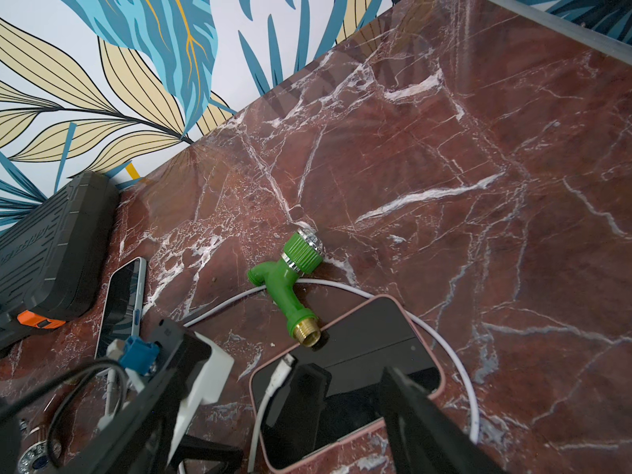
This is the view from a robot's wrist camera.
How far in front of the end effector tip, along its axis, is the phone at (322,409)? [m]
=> 0.067 metres
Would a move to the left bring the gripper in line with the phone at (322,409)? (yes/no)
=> no
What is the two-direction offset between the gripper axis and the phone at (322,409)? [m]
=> right 0.034 metres / down 0.120 metres
